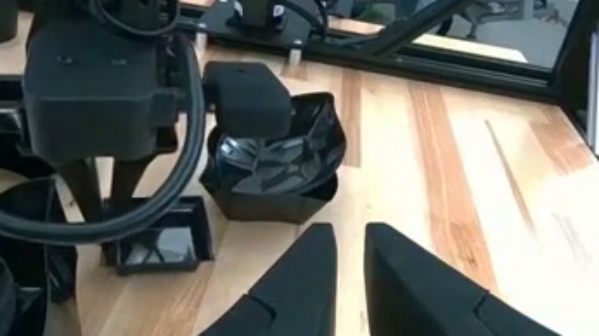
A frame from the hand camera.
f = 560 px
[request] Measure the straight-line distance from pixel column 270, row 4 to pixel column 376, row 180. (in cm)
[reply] 27.9
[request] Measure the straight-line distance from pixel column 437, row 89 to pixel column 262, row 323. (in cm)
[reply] 59.3
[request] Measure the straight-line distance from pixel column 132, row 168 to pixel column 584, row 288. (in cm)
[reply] 29.7
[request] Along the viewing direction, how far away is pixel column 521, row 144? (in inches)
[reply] 21.3
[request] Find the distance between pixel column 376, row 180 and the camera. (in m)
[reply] 0.446
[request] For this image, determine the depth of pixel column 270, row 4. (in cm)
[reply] 62.4
